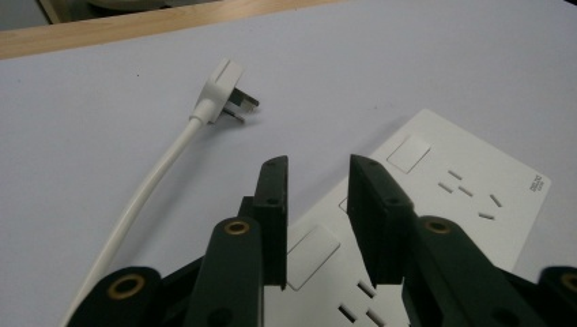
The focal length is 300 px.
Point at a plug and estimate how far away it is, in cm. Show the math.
Location: (221, 93)
Endpoints: (204, 85), (253, 110)
Apparent size = √((253 − 204)² + (110 − 85)²) = 55 px
Real size ≈ 3.6 cm
Distance from the camera = focal length × real size ÷ apparent size = 300 × 3.6 ÷ 55 = 19.6 cm
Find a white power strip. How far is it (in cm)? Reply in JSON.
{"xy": [467, 185], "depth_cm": 16.1}
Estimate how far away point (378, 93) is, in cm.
24.9
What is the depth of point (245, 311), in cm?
4.8
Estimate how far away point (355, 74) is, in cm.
26.4
